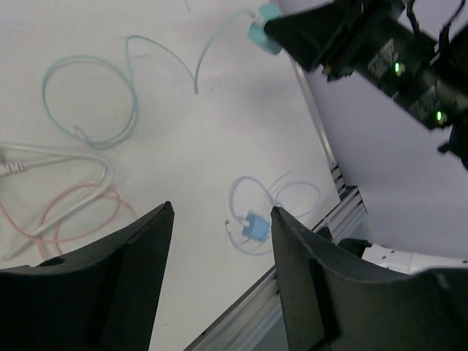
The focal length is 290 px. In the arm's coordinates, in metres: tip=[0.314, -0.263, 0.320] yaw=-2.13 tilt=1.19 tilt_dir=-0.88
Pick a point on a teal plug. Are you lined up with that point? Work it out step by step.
Teal plug: at (268, 11)
Going straight down, the gripper lands at: (90, 223)
Error right in the image: about 0.124 m
Error up in the image: about 0.246 m
Image right, in the arm's axes = (cos(yaw), sin(yaw)) = (cos(-2.13), sin(-2.13)) = (-0.531, -0.848)
Image up, in the arm's axes = (-sin(yaw), cos(yaw)) = (0.848, -0.531)
Move = error right * image right + error up * image up = 0.124 * (-0.531, -0.848) + 0.246 * (0.848, -0.531) = (0.143, -0.236) m
Target = tip + move = (0.314, -0.263) + (0.143, -0.236) = (0.457, -0.499) m
Distance to move = sqrt(0.143^2 + (-0.236)^2) = 0.276 m
Lined up (within 0.02 m)? 0.276 >= 0.02, so no
